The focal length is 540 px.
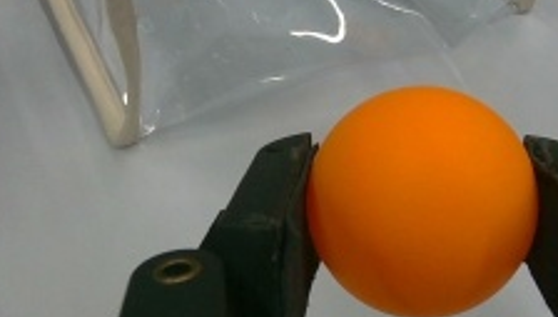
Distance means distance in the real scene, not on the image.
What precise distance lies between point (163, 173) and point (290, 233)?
17.4 cm

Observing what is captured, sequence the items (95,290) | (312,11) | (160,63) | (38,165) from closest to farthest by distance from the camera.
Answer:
(95,290) → (38,165) → (160,63) → (312,11)

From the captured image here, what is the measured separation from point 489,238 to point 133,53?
0.515ft

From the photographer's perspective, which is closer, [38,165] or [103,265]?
[103,265]

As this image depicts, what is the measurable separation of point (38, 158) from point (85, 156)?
1.8 centimetres

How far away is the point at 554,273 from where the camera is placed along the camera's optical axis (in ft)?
0.240

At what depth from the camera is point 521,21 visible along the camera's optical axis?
0.975 feet

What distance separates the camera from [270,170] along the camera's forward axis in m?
0.079

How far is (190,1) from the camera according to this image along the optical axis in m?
0.289

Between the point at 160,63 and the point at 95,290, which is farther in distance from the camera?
the point at 160,63

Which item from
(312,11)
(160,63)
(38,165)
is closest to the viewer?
(38,165)

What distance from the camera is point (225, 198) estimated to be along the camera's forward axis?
0.230 metres

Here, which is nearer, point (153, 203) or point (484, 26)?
point (153, 203)

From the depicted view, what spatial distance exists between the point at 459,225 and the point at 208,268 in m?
0.032

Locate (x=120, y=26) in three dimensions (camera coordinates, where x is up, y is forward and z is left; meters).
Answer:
(0.043, 0.184, 0.050)

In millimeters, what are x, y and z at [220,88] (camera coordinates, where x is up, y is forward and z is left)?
(32, 259, 26)

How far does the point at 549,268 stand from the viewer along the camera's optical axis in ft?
0.244

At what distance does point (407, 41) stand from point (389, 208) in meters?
0.231

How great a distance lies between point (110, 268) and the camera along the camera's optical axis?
0.701 ft

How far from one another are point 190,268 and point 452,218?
3.3 centimetres

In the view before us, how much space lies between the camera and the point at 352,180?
0.238 ft

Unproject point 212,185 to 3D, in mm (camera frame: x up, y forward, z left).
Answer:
(-11, 233, 26)

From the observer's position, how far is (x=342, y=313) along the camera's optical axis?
205mm
